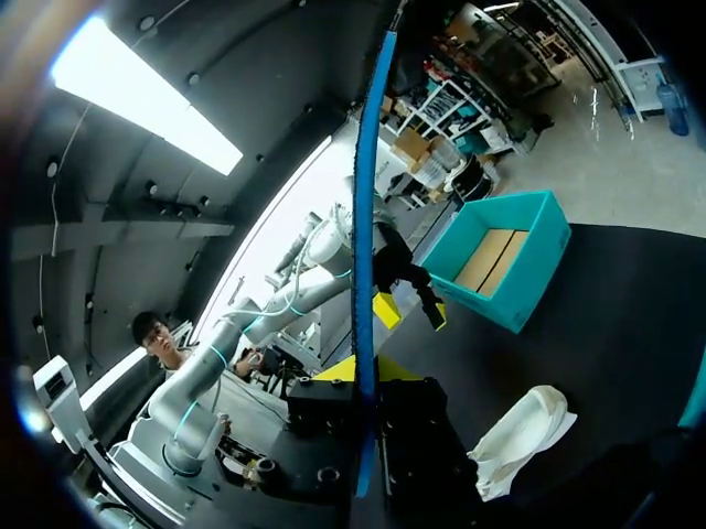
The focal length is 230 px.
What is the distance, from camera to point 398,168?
458.4cm

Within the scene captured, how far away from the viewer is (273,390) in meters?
1.889

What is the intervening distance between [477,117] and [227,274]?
549.3 centimetres

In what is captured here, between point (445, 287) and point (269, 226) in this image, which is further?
point (269, 226)

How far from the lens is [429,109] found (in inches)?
116.96

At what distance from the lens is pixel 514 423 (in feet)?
0.815

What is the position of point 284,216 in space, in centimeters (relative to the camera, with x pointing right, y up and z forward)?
(-174.2, 113.4, 447.6)

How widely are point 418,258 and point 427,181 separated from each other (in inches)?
65.76

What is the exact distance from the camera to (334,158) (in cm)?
443.9

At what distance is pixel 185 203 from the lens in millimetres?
2717

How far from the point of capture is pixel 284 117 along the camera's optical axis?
3.529 metres

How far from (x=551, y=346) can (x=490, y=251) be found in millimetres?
408

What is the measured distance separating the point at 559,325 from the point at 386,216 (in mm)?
402

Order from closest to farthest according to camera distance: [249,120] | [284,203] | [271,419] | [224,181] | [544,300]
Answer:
[544,300] < [271,419] < [249,120] < [224,181] < [284,203]

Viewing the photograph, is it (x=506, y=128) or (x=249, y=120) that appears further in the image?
(x=249, y=120)

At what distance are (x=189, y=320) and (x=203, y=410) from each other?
583.6cm

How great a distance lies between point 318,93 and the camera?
3.731 metres

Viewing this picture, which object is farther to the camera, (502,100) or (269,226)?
(269,226)

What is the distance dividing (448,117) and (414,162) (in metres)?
1.436

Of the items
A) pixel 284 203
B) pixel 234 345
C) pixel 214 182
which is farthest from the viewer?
pixel 284 203

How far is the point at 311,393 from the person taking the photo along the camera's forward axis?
7.3cm

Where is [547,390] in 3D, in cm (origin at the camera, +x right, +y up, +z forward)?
(23.7, -15.8, 20.7)

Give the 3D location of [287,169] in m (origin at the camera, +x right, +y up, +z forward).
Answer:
(-1.703, 2.150, 4.326)
